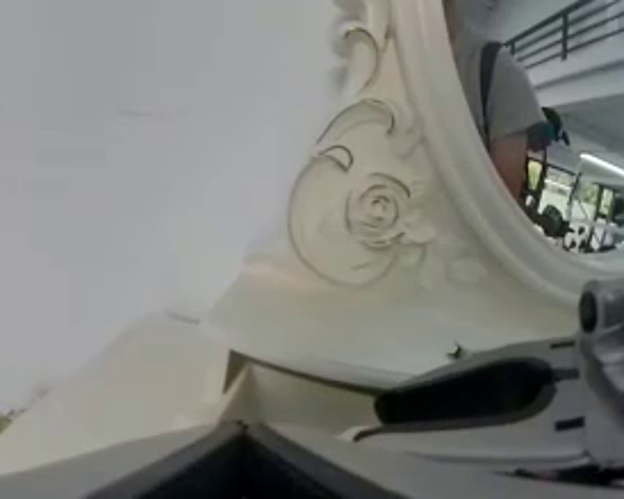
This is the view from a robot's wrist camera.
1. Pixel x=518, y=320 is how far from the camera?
35.4 centimetres.
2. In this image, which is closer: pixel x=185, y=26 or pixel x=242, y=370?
Pixel x=242, y=370.
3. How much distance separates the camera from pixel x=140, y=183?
42.9 centimetres.
